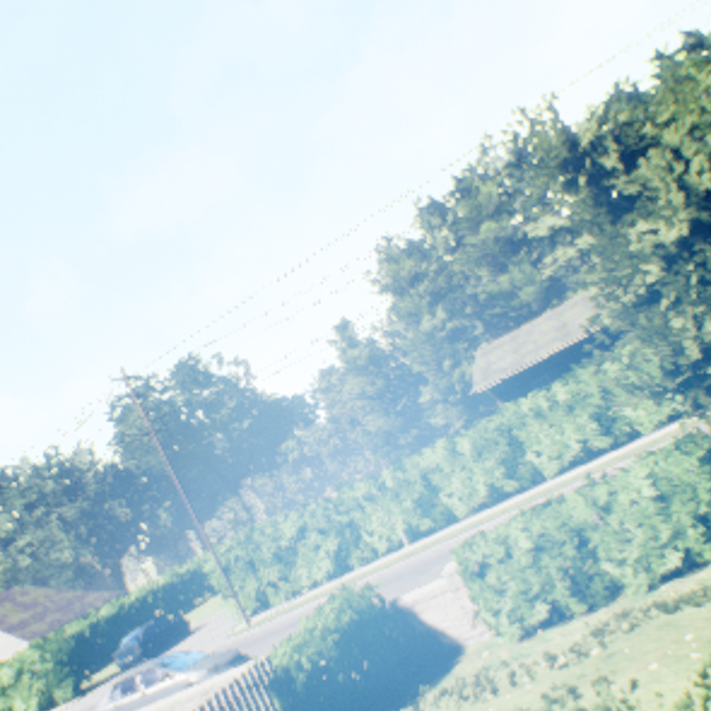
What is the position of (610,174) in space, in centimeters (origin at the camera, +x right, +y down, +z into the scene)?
(359, -252, 1152)

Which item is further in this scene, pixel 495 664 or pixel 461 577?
pixel 461 577

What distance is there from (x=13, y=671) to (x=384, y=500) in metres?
22.0

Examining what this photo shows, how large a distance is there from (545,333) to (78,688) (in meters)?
31.4

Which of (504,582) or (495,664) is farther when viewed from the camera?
(504,582)

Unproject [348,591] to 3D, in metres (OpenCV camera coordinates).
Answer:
(-0.18, 4.49, 14.23)

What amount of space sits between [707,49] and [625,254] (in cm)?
7885

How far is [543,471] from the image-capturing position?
28987 mm

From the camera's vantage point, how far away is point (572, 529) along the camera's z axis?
39.8 feet

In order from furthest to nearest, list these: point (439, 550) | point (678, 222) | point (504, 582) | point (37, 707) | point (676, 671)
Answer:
point (37, 707)
point (439, 550)
point (504, 582)
point (678, 222)
point (676, 671)

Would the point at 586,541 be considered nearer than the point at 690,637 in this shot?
No

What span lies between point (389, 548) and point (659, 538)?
892 inches

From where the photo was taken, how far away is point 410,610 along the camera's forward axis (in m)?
13.8

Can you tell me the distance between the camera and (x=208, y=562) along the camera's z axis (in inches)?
1302

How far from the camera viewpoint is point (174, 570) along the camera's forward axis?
59.2 meters

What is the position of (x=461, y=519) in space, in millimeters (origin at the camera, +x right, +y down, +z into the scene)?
(4143, 6724, 31024)

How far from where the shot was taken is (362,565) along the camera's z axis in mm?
32324

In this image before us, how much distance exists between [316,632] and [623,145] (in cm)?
863

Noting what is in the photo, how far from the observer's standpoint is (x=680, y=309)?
10825 millimetres

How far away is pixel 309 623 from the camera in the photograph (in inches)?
518

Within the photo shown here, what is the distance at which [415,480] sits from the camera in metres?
31.7

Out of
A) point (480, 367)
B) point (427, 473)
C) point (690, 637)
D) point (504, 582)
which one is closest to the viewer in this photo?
point (690, 637)

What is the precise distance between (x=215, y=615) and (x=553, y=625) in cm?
3418
